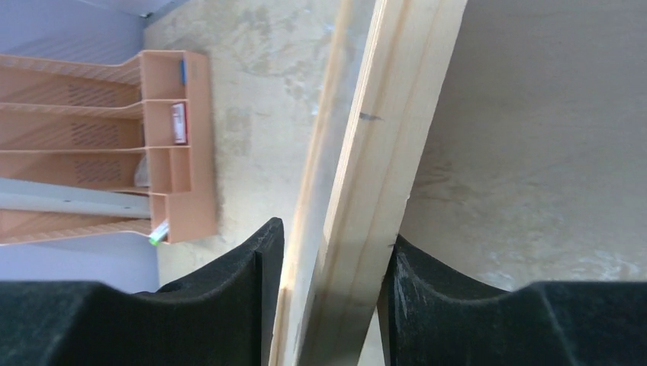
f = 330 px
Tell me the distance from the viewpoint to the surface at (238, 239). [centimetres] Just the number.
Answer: 57.0
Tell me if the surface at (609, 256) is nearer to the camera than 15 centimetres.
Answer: no
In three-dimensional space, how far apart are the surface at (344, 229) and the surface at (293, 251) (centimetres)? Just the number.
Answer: 37.1
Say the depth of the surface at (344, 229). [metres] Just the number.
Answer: 0.101
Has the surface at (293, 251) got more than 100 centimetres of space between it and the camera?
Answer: no
